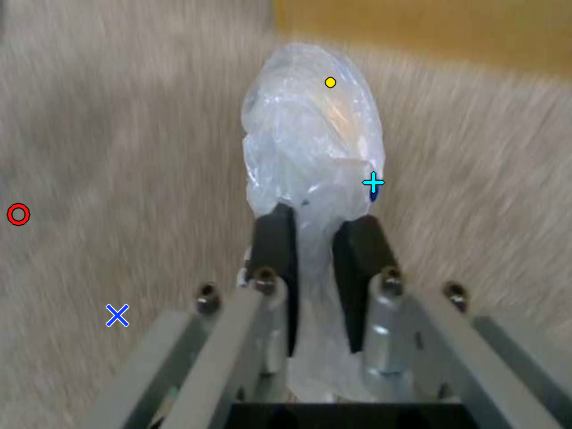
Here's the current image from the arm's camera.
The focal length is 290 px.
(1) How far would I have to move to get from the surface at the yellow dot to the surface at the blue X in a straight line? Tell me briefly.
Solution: approx 19.9 cm
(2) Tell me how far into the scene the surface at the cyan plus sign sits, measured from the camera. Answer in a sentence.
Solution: I'd estimate 12.3 cm.
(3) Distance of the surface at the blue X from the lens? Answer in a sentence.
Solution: The depth is 21.7 cm.
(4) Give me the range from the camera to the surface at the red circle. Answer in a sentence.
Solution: That's 27.1 cm.
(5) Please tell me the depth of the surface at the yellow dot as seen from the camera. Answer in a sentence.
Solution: It's about 12.9 cm away.
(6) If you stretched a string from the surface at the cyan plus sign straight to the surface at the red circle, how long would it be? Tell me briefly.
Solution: ~32.5 cm
